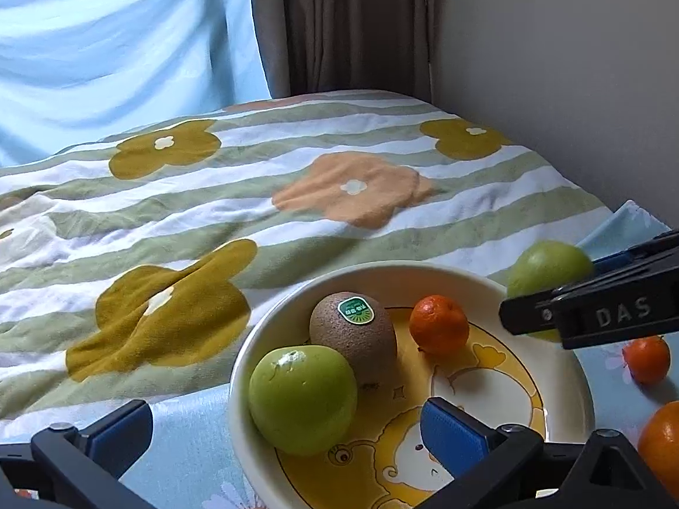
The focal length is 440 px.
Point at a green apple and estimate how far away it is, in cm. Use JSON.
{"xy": [303, 389], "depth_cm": 20.2}
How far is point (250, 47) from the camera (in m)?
1.270
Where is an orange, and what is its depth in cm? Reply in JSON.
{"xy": [439, 326], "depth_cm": 24.5}
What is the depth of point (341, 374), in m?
0.209
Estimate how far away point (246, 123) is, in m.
0.997
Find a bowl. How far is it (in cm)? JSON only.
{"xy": [501, 379], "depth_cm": 24.5}
